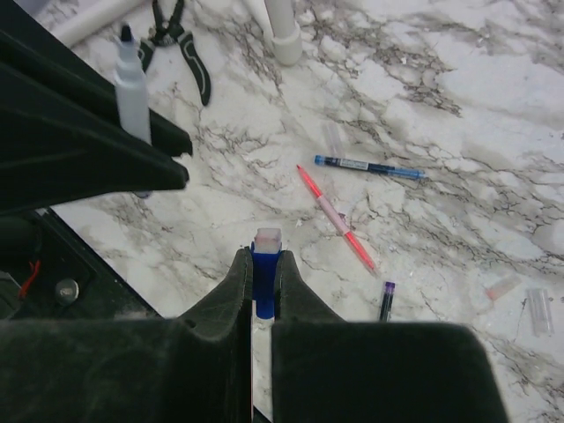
pixel (524, 404) or pixel (129, 248) in front ... Pixel (524, 404)
pixel (426, 206) camera depth ... 36 cm
pixel (516, 158) distance to camera ... 36 cm
